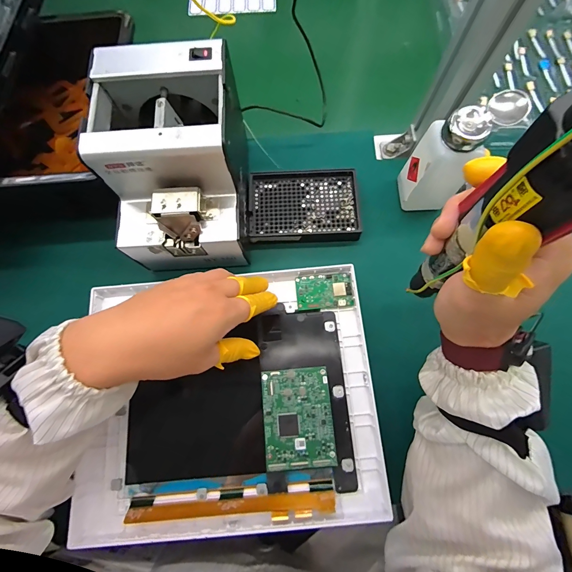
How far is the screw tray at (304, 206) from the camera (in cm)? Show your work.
Edge pixels: (247, 209), (358, 204)
True size ≈ 14.3 cm
Size in pixels = √((358 - 247)² + (209 - 204)²) = 111 px
Focal length ≈ 300 px
Distance = focal length × true size / size in pixels = 300 × 14.3 / 111 = 38.6 cm
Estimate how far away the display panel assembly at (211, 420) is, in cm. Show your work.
Edge pixels: (70, 510), (393, 510)
True size ≈ 35.1 cm
Size in pixels = 393 - 70 = 323 px
Distance = focal length × true size / size in pixels = 300 × 35.1 / 323 = 32.6 cm
